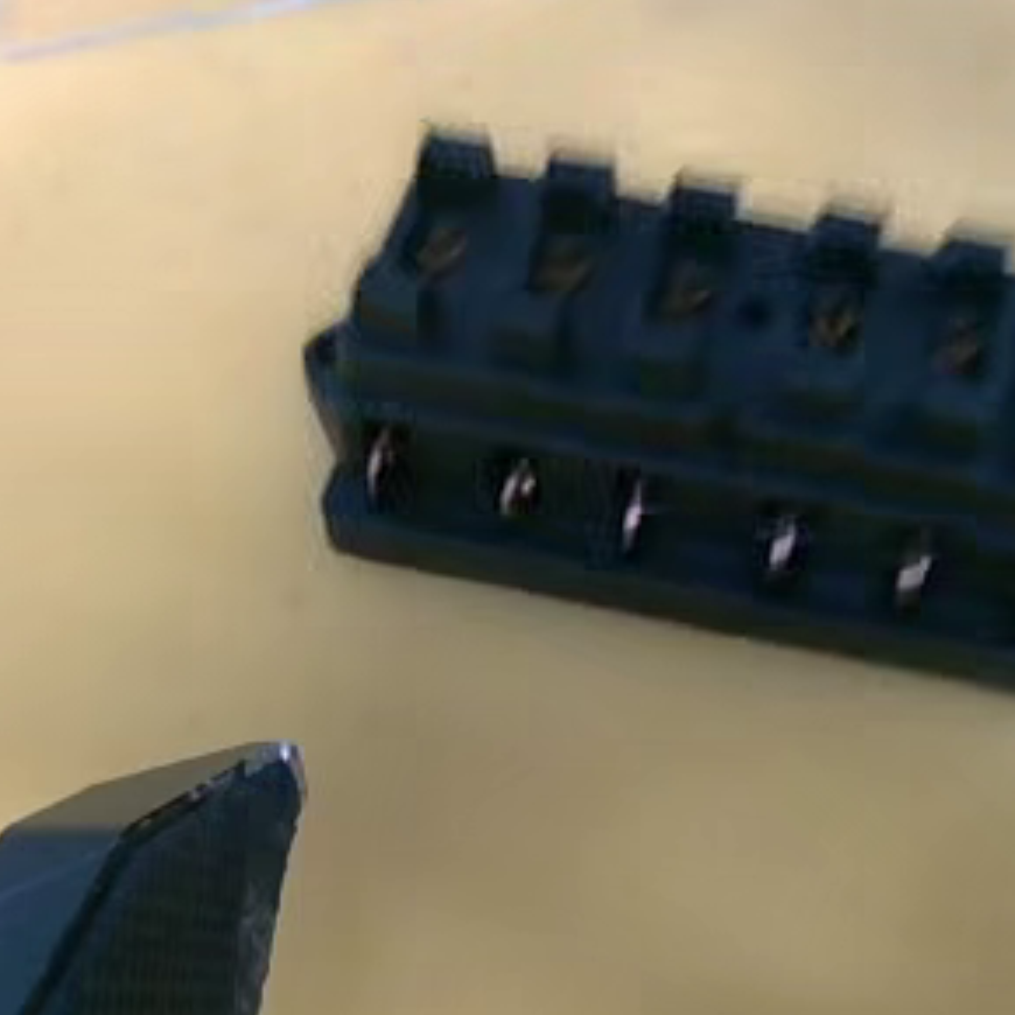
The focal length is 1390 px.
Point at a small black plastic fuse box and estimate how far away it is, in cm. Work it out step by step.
Position in the image: (666, 404)
Opposite edges: (705, 626), (783, 227)
Apparent size = √((783 − 705)² + (626 − 227)²) = 407 px
Physical size ≈ 4.8 cm
Depth = focal length × physical size / apparent size = 1390 × 4.8 / 407 = 16.4 cm
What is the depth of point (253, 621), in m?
0.164
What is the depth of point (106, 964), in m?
0.069
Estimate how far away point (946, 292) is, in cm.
16.0
